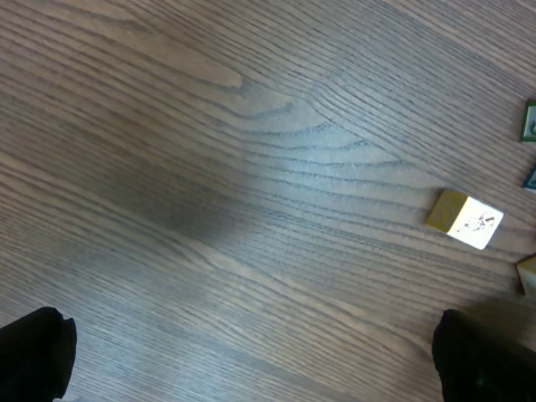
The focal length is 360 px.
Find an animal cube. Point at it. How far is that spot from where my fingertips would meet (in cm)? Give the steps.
Where the fingertips would meet: pixel (237, 330), depth ≈ 9.5 cm
Animal cube: pixel (461, 217), depth ≈ 25.1 cm
Forward = object depth - fingertip depth = 25.1 - 9.5 = 15.6 cm
Right of the fingertips ≈ 15.4 cm
Down from the fingertips ≈ -2.3 cm
Straight-line distance = √(forward² + right² + down²) = √(15.6² + 15.4² + (-2.3)²) = 22.0 cm
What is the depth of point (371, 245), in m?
0.284
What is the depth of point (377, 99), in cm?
26.3
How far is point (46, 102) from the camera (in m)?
0.250
